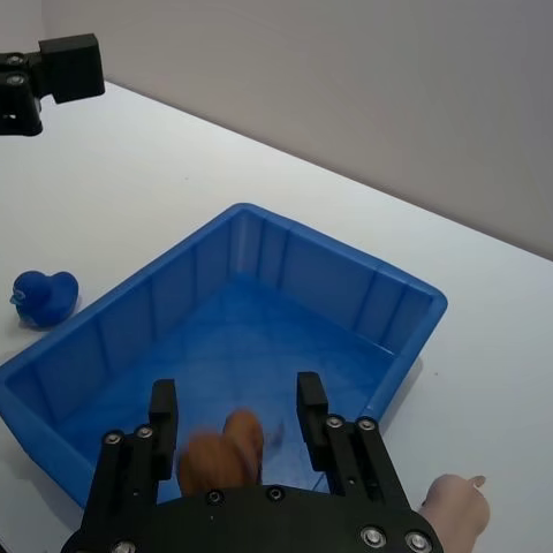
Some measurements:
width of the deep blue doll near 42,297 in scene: 49 millimeters
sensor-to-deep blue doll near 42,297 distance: 344 millimeters
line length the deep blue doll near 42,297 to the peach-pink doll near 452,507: 297 millimeters
